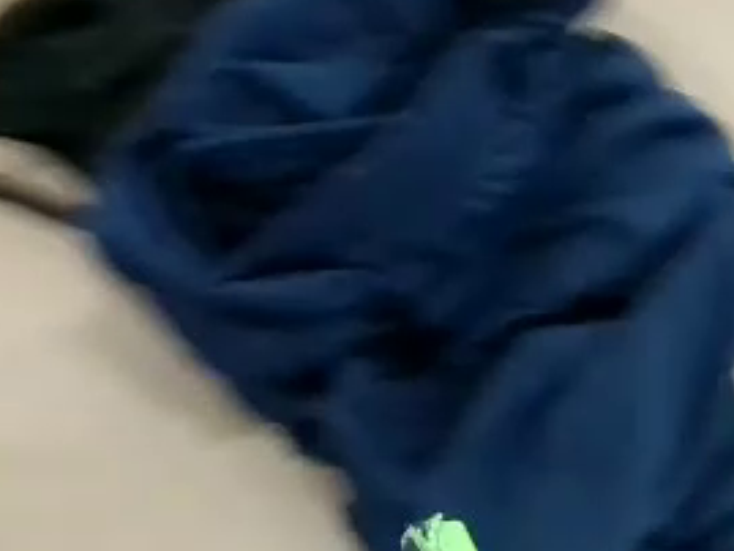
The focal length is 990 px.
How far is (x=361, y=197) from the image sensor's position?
0.361 m

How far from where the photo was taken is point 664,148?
0.436 metres

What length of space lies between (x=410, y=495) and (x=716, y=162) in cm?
20.3

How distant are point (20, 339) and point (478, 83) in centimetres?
24.8

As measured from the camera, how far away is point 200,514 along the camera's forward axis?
1.428 ft

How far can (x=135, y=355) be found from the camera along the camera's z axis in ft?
1.501

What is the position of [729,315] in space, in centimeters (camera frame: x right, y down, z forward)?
(15.6, 1.6, 40.5)

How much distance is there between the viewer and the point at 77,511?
0.431m

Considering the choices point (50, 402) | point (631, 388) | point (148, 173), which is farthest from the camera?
point (50, 402)

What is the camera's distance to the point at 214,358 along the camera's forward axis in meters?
0.393

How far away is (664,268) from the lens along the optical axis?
414mm

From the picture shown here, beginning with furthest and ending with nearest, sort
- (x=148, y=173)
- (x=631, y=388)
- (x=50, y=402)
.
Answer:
(x=50, y=402)
(x=631, y=388)
(x=148, y=173)

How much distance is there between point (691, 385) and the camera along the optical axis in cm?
40.2

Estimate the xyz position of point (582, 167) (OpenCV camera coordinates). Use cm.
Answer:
(9.5, -4.6, 42.5)

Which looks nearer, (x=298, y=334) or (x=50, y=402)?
(x=298, y=334)

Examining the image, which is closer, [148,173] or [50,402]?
[148,173]

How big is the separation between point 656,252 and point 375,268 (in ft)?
0.429

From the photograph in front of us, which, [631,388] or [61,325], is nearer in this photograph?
[631,388]

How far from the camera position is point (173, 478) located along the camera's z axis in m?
0.440

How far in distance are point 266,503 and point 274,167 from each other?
0.535 feet

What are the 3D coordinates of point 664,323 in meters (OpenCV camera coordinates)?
(0.123, 0.019, 0.396)

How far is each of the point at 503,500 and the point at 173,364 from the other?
171mm

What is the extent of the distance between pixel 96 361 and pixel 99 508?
2.78 inches
